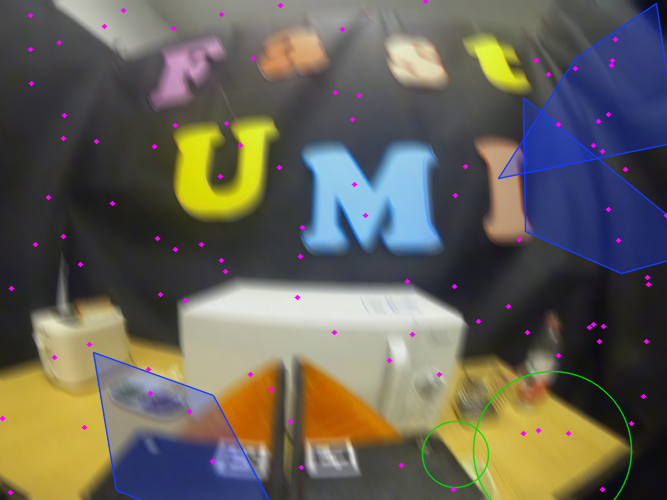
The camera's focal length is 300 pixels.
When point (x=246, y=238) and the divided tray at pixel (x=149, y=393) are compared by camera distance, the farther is point (x=246, y=238).
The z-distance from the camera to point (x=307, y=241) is 74.2 cm.
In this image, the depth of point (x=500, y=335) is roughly 68.6 cm.
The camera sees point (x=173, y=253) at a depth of 75.3 cm.
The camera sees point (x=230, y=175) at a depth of 76.3 cm.
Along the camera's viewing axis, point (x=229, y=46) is 81.7 cm out.
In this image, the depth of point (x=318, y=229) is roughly 74.2 cm.
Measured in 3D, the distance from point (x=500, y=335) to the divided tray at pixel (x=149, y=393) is 82.3 cm.
